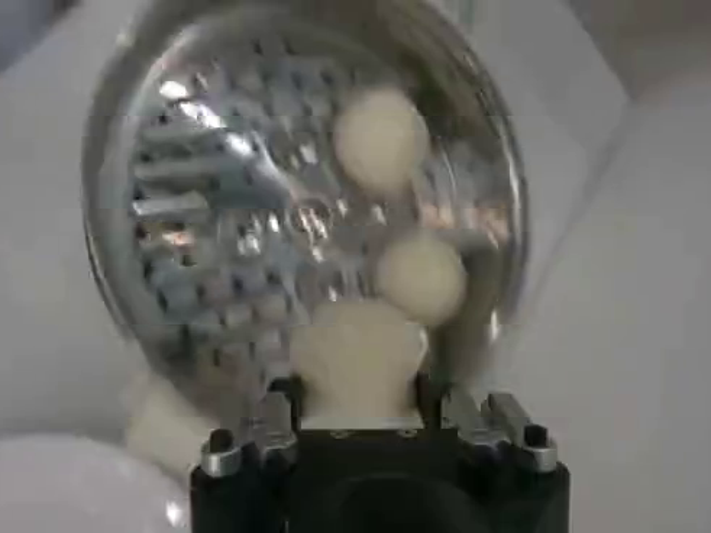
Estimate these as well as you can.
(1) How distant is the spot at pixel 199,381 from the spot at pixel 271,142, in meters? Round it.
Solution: About 0.17 meters.
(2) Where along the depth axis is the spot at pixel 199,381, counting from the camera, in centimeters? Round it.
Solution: About 30 centimeters.
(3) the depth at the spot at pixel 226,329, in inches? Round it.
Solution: About 12 inches.
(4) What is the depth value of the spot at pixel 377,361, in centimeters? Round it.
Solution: About 19 centimeters.
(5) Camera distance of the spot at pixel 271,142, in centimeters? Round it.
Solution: About 34 centimeters.
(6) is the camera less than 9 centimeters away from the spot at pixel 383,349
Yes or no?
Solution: No.
